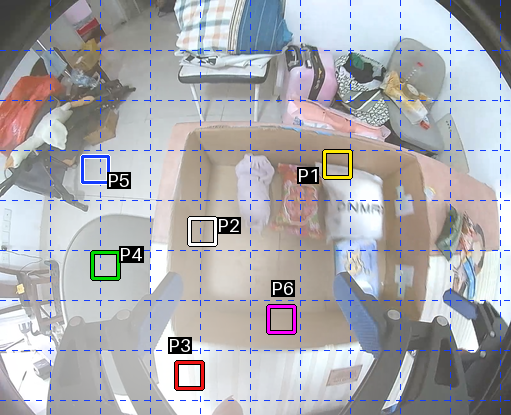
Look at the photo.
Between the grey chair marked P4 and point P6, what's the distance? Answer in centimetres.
Somewhere around 30 cm.

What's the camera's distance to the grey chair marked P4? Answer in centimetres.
Its depth is about 25 cm.

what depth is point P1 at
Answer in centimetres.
29 cm or so.

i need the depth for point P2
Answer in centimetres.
Roughly 30 cm.

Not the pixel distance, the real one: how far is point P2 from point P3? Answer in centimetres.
29 cm

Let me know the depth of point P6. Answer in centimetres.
26 cm.

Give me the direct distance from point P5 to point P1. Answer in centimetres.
They're about 165 cm apart.

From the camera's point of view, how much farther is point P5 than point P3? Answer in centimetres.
by 84 cm

